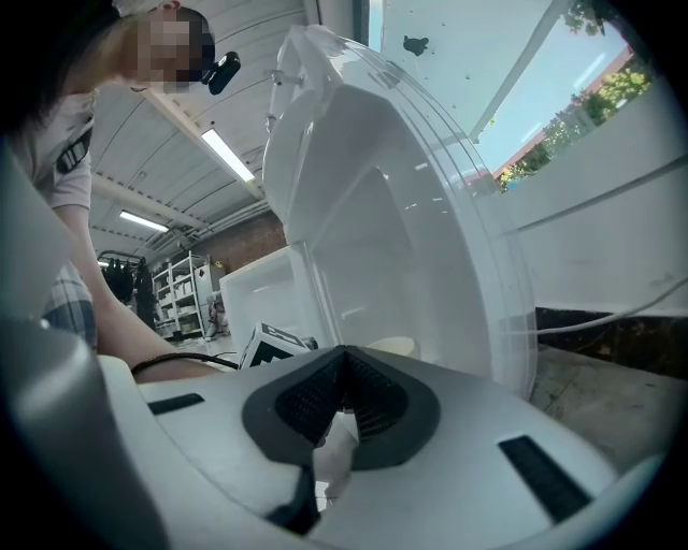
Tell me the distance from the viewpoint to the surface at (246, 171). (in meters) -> 2.29
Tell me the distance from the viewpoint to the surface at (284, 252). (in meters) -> 0.34
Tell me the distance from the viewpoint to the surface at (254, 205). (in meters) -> 3.38
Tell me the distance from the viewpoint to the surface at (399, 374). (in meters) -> 0.07
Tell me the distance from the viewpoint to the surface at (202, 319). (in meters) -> 2.89
